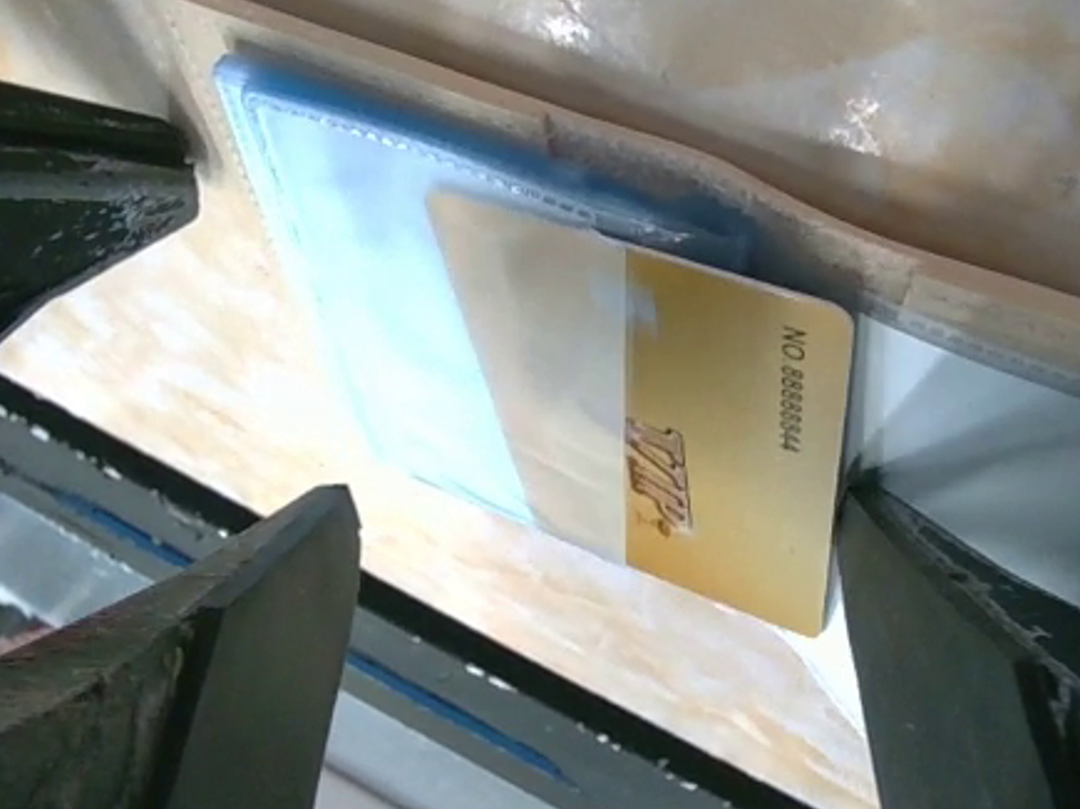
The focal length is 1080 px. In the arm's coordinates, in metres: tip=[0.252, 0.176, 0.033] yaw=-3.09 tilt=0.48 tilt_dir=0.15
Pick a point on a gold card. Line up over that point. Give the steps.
Gold card: at (666, 370)
Where the gripper would land: (633, 444)
Offset right in the picture: about 0.005 m
Offset up in the picture: about 0.021 m
Picture right, in the arm's axes = (cos(yaw), sin(yaw)) = (cos(-3.09), sin(-3.09)) = (-0.999, -0.052)
Picture up, in the arm's axes = (-sin(yaw), cos(yaw)) = (0.052, -0.999)
Move = offset right * picture right + offset up * picture up = 0.005 * (-0.999, -0.052) + 0.021 * (0.052, -0.999) = (-0.004, -0.021) m
Target = tip + move = (0.252, 0.176) + (-0.004, -0.021) = (0.248, 0.155) m
Distance to move = sqrt((-0.004)^2 + (-0.021)^2) = 0.021 m
Lined up before the move (within 0.02 m)? 0.021 >= 0.02, so no
